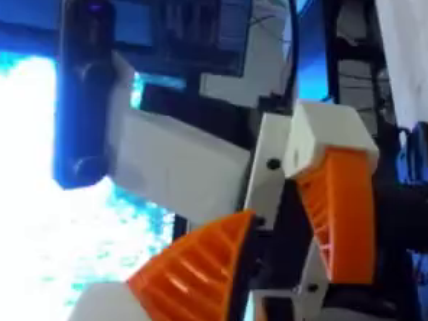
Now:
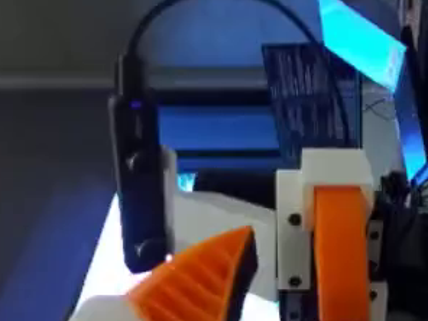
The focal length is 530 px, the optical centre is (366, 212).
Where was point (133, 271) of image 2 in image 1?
[65, 187]
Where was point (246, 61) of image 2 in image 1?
out of view
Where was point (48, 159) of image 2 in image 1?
out of view
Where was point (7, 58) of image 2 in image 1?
out of view
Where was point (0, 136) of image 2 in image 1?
out of view
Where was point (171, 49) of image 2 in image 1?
out of view
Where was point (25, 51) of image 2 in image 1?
out of view
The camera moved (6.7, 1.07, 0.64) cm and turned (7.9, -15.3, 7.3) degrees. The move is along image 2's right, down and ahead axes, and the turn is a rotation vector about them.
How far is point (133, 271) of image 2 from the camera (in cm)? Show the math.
Match in image 1: (65, 187)
Lens distortion: small
Corrected for the turn = (65, 187) rotated by (-7.9, 15.3, -7.3) degrees = (233, 286)
Shift in x = 233 - 133 = 100 px
Pixels from centre = 233 - 366 = -133 px
Depth = (focal length × move right - pixels from centre × move ahead) / shift = (530 × 6.7 - (-133) × 0.64) / 100 = (3551 - (-85.12)) / 100 = 3636.12 / 100 = 36.4 cm
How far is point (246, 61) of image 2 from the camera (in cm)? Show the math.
Match in image 1: out of view, so can't triangulate
Estimated depth ≈ 290.3 cm
